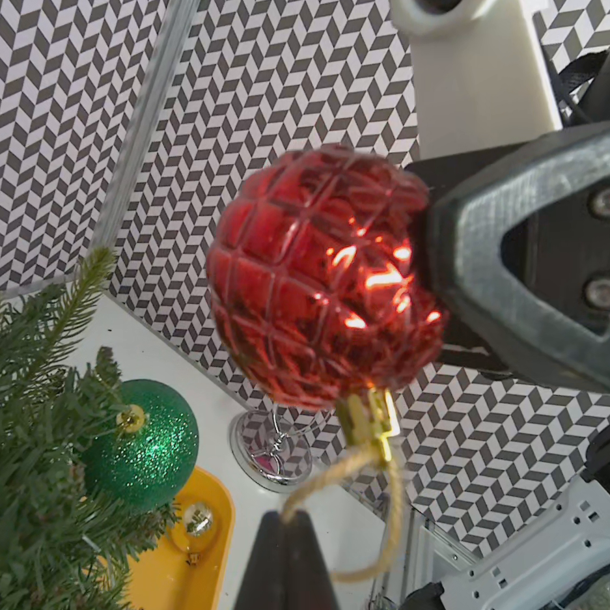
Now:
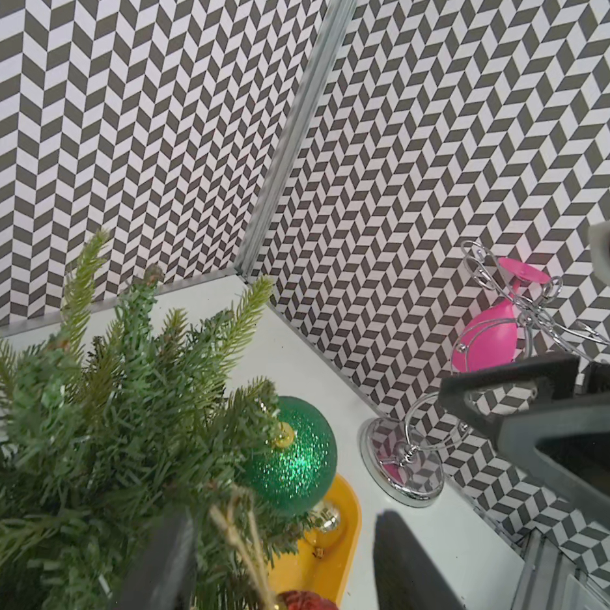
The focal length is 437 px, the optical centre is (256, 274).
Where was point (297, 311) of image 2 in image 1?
[157, 313]
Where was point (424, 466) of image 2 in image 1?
[294, 453]
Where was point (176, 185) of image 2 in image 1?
[10, 178]
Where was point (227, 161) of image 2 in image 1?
[72, 154]
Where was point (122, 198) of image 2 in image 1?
out of view
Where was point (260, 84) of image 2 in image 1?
[105, 72]
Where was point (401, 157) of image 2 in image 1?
[252, 153]
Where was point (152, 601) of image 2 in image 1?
on the gripper
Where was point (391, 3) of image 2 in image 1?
[234, 3]
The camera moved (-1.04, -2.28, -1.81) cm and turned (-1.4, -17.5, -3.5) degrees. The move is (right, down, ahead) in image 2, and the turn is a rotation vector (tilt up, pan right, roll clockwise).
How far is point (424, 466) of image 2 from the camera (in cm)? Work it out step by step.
In image 1: (294, 453)
Lens distortion: small, but non-square pixels can throw off triangulation
Depth ≈ 70.3 cm
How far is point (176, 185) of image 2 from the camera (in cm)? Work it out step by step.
In image 1: (10, 178)
Lens distortion: small
With the camera's turn undone = (10, 178) rotated by (1.4, 17.5, 3.5) degrees = (169, 168)
Shift in y = 168 − 185 = -17 px
Pixels from centre = 168 − 274 = -106 px
Depth = (focal length × move down − pixels from centre × move ahead) / shift = (437 × (-2.28) − (-106) × (-1.81)) / (-17) = (-996.36 − 191.86) / (-17) = -1188.22 / (-17) = 69.9 cm
